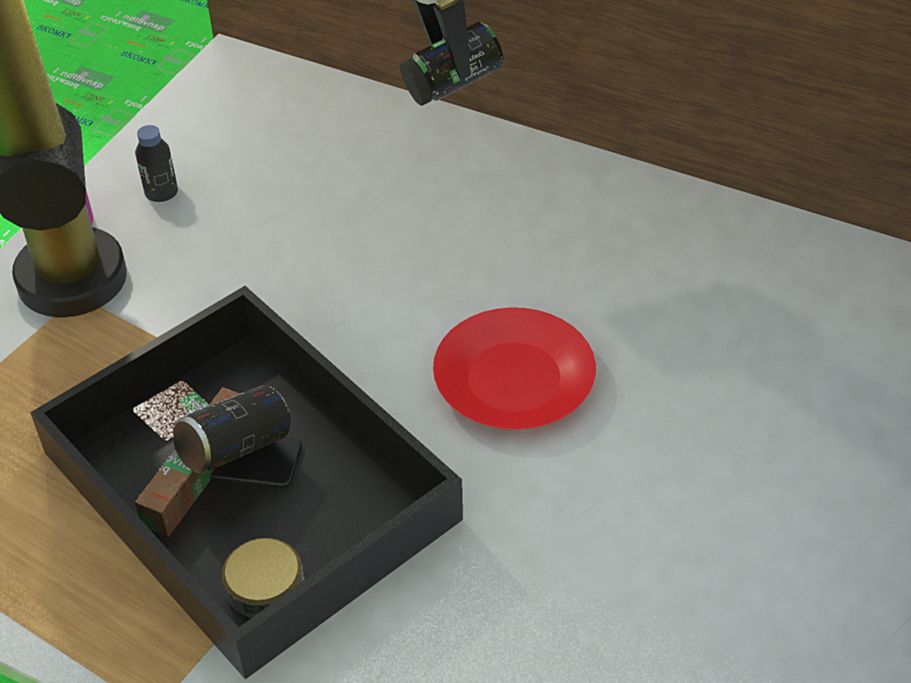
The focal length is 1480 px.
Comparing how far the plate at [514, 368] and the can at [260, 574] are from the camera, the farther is the plate.
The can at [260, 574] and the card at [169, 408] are 0.2 meters apart.
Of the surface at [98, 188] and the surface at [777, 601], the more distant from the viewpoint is the surface at [98, 188].
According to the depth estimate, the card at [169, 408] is 1.7 meters from the camera.
